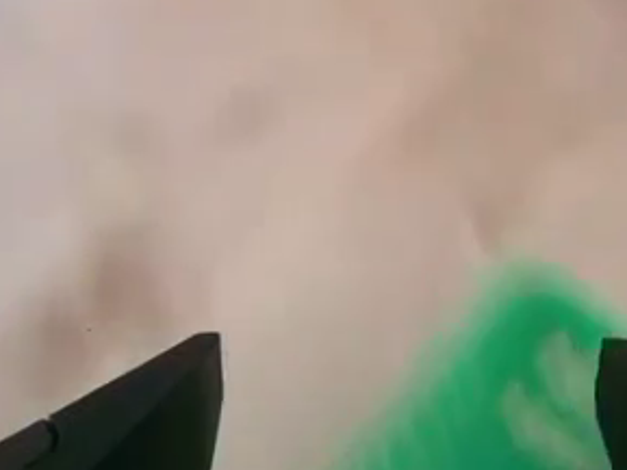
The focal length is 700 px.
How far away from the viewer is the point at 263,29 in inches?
9.97

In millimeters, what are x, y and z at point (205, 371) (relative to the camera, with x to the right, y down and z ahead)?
(-15, 19, 95)

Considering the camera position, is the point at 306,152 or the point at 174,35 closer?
the point at 306,152

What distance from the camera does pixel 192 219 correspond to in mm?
215

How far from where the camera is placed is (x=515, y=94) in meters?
0.245

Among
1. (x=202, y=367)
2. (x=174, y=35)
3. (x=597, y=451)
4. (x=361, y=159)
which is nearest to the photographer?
(x=202, y=367)

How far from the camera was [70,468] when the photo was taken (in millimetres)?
65

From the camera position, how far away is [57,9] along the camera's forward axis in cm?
25.2

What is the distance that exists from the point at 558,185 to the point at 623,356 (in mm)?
141

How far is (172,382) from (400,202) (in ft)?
0.479

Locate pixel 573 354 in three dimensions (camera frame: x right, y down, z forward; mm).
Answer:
(76, 35, 200)

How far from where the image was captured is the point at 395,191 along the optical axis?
22.4 cm

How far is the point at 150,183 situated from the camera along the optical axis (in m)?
0.221

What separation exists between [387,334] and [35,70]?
0.147 meters

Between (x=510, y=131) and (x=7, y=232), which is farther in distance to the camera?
(x=510, y=131)

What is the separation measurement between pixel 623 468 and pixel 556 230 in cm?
13.5

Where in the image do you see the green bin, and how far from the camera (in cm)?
[484,464], 18.5 cm

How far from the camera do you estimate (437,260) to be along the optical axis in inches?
8.38
